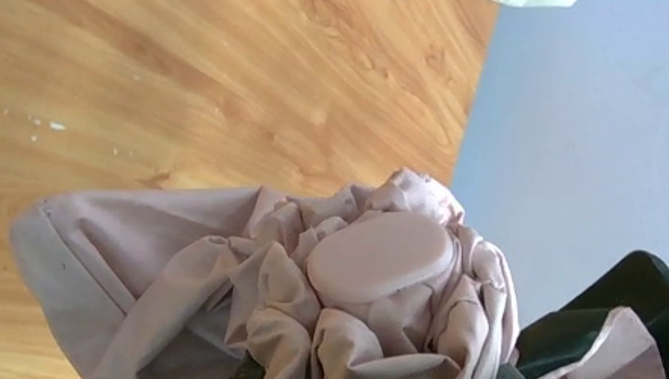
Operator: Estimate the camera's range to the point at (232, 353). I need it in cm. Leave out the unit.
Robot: 12.3
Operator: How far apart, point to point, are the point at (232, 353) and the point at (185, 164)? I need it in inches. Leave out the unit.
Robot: 11.6
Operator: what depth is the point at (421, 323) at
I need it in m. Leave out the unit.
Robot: 0.110
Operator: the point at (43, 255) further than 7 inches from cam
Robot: No
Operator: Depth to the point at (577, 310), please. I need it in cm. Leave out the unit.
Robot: 17.2
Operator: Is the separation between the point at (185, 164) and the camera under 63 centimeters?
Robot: Yes
